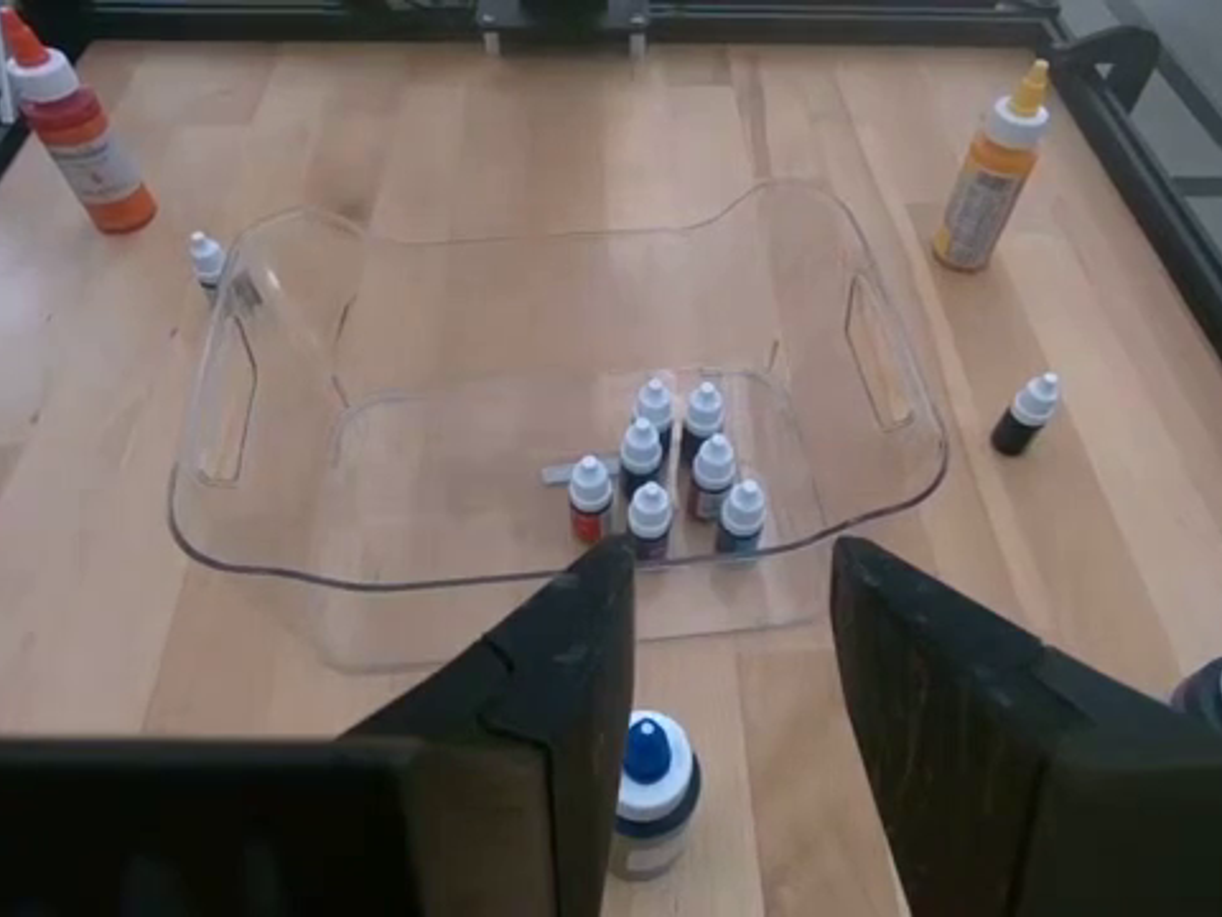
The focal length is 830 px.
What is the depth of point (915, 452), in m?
0.334
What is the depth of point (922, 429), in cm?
32.7
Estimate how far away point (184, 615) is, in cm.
34.5
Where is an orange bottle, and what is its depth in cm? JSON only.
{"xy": [64, 113], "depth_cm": 42.7}
